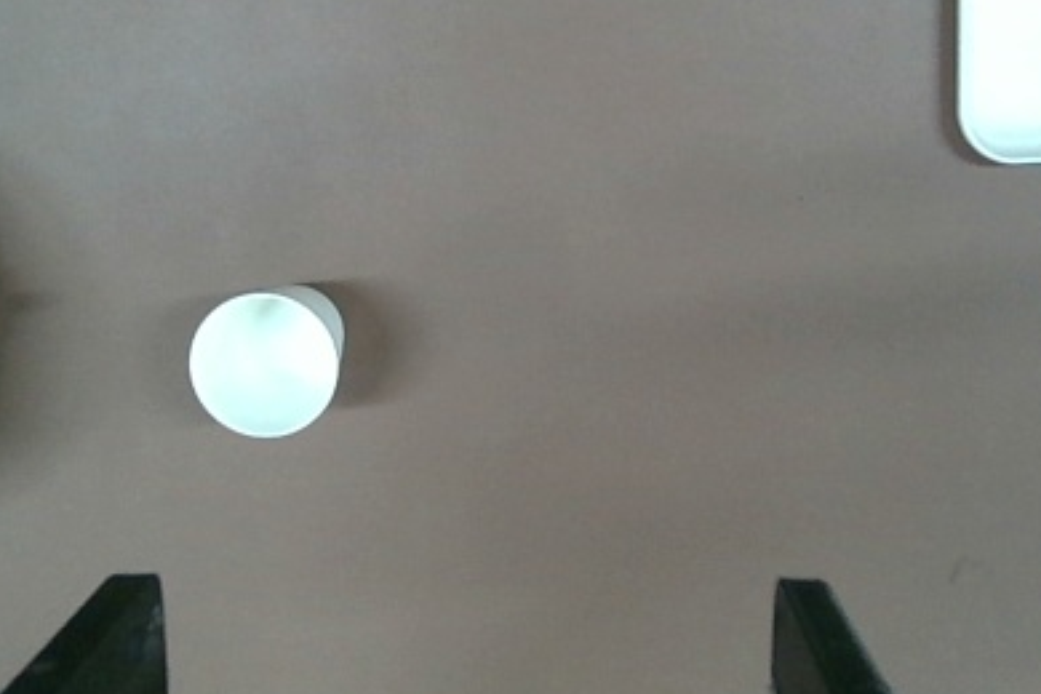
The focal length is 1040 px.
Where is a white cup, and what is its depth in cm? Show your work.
Pixel: (268, 351)
Edges: (190, 361), (340, 361)
Size in the image = 340 − 190 = 150 px
Real size ≈ 7.8 cm
Distance = focal length × real size ÷ size in the image = 1040 × 7.8 ÷ 150 = 54.1 cm
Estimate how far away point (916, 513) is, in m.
0.641
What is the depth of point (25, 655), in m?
0.642
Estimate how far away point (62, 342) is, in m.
0.617
